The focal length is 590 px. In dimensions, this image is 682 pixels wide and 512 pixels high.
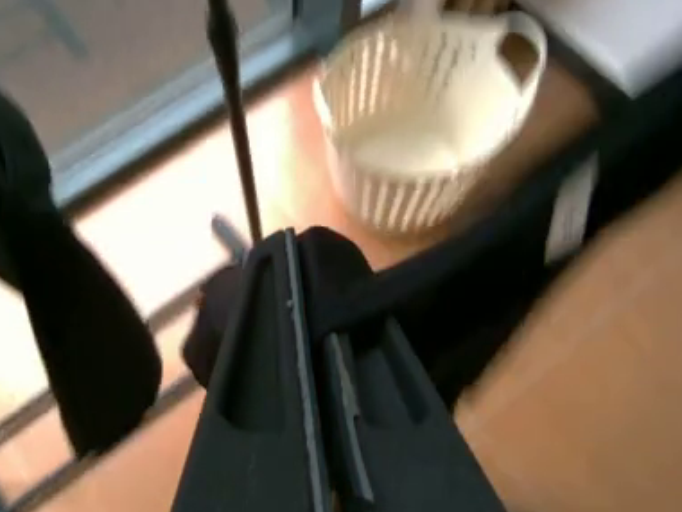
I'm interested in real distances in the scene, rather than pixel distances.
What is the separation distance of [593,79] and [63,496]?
163.6 cm

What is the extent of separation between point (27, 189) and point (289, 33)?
1405 mm

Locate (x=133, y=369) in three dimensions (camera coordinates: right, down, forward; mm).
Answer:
(-204, 111, 550)

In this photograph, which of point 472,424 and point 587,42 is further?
point 587,42

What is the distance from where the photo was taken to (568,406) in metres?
1.320

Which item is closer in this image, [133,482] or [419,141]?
[133,482]

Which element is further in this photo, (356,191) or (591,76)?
(591,76)

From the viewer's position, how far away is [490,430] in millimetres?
1290

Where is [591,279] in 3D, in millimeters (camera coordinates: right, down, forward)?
(570, 56, 1442)

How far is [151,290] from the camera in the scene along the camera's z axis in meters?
1.361

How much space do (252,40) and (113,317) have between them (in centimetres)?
126.5

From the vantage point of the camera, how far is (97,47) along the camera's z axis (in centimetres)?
123.8

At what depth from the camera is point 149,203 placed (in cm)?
145.4

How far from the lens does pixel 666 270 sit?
57.52 inches

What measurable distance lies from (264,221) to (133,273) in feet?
1.136

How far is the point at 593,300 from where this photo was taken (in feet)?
4.662

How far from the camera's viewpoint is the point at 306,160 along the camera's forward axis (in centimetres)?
152.7

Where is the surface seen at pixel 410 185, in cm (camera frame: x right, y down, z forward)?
(13.1, -13.8, 119.8)

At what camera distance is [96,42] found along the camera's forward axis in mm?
1222

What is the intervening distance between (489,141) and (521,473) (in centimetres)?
72.1

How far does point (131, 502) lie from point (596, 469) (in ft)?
3.194
